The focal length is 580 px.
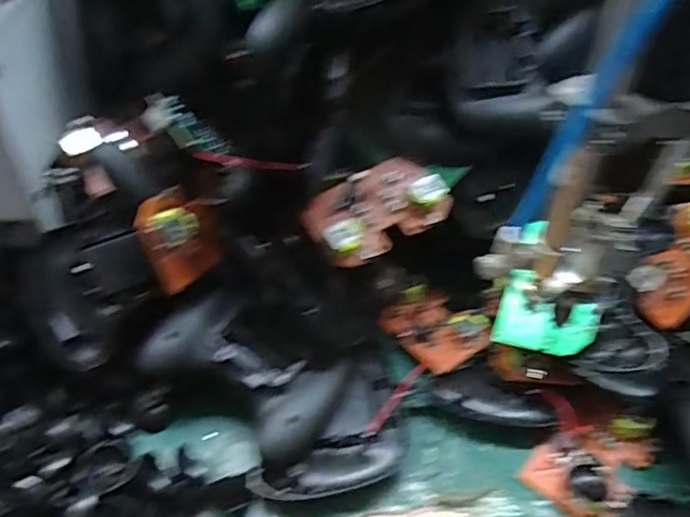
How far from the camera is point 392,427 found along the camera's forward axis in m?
0.360

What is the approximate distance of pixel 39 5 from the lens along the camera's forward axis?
1.221ft

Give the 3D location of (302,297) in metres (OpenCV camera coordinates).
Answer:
(-0.027, 0.025, 0.380)

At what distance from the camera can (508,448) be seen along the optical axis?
0.365m

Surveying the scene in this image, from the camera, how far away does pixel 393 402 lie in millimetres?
368

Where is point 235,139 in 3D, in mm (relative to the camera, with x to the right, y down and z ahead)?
(-68, -74, 367)

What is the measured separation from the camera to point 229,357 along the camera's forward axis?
36.2cm

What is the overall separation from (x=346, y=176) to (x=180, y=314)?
142mm

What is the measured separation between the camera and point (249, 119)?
1.151 feet

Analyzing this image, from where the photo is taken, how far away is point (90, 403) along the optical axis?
37.7 cm

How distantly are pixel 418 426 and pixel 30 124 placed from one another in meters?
0.304

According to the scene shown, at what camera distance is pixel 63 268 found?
1.265ft

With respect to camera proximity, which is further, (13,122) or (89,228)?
(89,228)

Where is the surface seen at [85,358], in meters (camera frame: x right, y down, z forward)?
(-0.159, 0.062, 0.367)

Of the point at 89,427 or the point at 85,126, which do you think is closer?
the point at 89,427

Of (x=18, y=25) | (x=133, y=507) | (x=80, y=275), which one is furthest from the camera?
(x=80, y=275)

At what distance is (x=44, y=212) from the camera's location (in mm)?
383

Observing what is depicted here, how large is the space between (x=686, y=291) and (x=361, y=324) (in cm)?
22.8

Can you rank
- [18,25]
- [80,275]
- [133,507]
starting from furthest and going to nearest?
[80,275] → [18,25] → [133,507]

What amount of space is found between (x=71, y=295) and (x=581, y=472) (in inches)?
13.15

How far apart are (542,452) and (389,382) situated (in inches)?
4.11

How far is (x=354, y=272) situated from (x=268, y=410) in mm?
121
